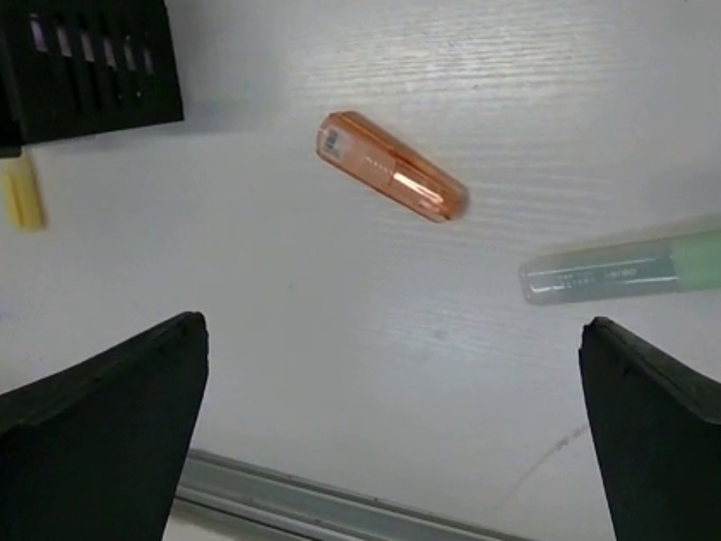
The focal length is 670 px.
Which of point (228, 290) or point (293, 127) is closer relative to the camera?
point (293, 127)

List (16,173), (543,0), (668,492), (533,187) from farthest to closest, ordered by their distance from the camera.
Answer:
1. (16,173)
2. (533,187)
3. (543,0)
4. (668,492)

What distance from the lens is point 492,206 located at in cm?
33.0

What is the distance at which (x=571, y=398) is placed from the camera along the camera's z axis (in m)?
0.338

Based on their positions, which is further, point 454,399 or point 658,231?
point 454,399

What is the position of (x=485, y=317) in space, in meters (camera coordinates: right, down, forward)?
(0.066, 0.025, 0.350)

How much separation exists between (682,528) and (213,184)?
0.372m

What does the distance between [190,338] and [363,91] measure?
0.235m

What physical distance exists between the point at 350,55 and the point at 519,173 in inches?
4.29

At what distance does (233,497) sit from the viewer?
50.8 centimetres

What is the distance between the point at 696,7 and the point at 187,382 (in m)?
0.243

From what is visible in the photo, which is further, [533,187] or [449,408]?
[449,408]

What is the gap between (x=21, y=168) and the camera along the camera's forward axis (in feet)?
1.673

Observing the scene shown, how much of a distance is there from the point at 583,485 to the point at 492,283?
0.387 feet

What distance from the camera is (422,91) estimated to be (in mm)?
331

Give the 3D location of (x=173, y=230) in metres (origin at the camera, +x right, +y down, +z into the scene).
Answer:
(-0.122, -0.027, 0.455)

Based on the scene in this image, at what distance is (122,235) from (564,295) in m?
0.313

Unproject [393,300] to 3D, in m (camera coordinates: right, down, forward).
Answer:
(0.019, 0.017, 0.378)

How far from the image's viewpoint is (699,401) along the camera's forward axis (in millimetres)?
91

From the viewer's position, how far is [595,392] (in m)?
0.134

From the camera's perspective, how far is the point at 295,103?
0.374 m

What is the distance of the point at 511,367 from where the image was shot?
1.150ft

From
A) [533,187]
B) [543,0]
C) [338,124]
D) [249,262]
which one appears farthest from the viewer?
[249,262]
